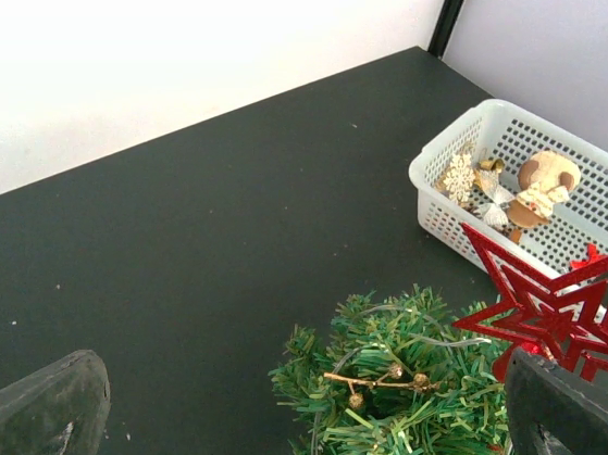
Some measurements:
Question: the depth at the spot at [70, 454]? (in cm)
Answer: 8.2 centimetres

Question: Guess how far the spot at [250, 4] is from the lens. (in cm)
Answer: 62.1 centimetres

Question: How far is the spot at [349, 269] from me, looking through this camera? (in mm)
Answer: 565 millimetres

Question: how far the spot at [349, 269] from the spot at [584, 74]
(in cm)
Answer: 59.3 centimetres

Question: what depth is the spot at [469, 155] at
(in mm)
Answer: 645 millimetres

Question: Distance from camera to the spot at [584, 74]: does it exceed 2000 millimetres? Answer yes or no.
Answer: no

